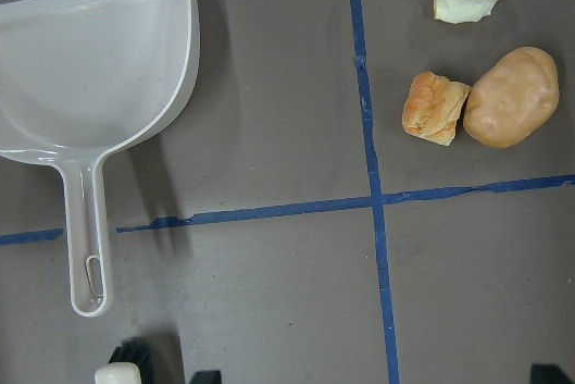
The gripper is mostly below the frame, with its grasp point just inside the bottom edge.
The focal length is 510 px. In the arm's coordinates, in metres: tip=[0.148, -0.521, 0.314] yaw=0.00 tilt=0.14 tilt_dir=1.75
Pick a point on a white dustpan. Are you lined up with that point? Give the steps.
White dustpan: at (91, 65)
Where the gripper would land: (357, 265)
Error right in the image ~ -0.246 m
Error up in the image ~ 0.192 m
Image right, in the arm's axes = (cos(yaw), sin(yaw)) = (cos(0.00), sin(0.00)) = (1.000, 0.000)
Image up, in the arm's axes = (-sin(yaw), cos(yaw)) = (0.000, 1.000)
Move = error right * image right + error up * image up = -0.246 * (1.000, 0.000) + 0.192 * (0.000, 1.000) = (-0.246, 0.192) m
Goal = tip + move = (0.148, -0.521) + (-0.246, 0.192) = (-0.098, -0.329) m
Length of the move = sqrt((-0.246)**2 + 0.192**2) = 0.312 m
Lined up (within 0.02 m)? 0.312 >= 0.02, so no
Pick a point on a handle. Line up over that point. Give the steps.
Handle: at (85, 197)
Where the gripper would land: (357, 265)
Error right in the image ~ -0.222 m
Error up in the image ~ 0.067 m
Image right, in the arm's axes = (cos(yaw), sin(yaw)) = (cos(0.00), sin(0.00)) = (1.000, 0.000)
Image up, in the arm's axes = (-sin(yaw), cos(yaw)) = (0.000, 1.000)
Move = error right * image right + error up * image up = -0.222 * (1.000, 0.000) + 0.067 * (0.000, 1.000) = (-0.222, 0.067) m
Goal = tip + move = (0.148, -0.521) + (-0.222, 0.067) = (-0.074, -0.454) m
Length of the move = sqrt((-0.222)**2 + 0.067**2) = 0.232 m
Lined up before the move (within 0.02 m)? 0.232 >= 0.02, so no
